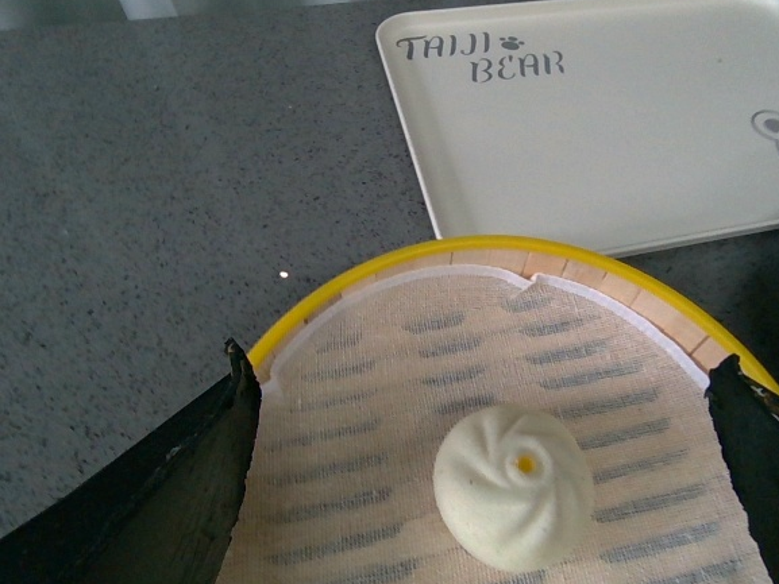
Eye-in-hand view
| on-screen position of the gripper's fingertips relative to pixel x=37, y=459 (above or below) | above |
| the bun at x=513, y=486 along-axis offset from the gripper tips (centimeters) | 3.9 |
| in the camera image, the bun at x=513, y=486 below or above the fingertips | below |
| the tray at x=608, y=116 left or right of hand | right |
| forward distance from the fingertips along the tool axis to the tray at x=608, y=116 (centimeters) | 32.1 |
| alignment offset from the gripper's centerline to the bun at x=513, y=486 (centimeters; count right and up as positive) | (1.8, -7.8) |
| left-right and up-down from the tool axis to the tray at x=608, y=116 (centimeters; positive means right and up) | (12.2, -2.9) |
